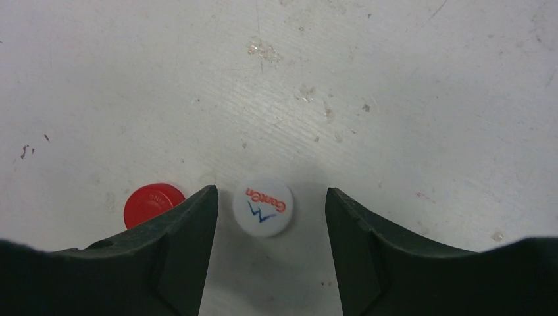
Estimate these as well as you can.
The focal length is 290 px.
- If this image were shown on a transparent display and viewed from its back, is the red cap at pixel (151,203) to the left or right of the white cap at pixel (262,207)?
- Right
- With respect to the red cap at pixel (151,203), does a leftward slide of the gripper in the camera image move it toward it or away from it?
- Toward it
